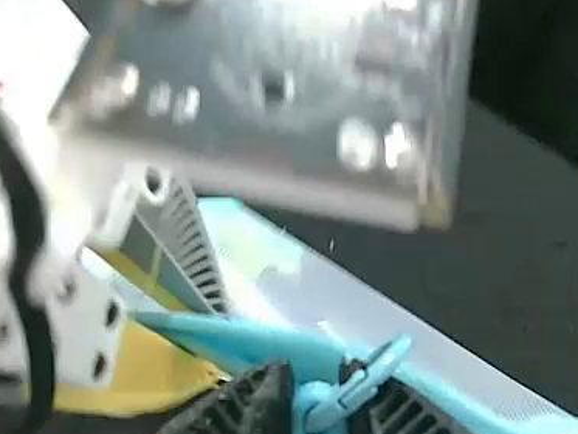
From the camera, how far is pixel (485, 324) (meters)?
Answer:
Around 0.34 m.
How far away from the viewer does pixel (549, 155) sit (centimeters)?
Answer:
That's 45 cm.
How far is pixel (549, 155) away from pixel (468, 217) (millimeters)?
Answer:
Best guess: 101 mm.
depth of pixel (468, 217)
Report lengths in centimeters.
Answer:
Roughly 39 cm.
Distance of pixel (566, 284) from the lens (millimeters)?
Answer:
Somewhere near 374 mm.
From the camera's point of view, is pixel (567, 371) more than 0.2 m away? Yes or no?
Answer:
Yes
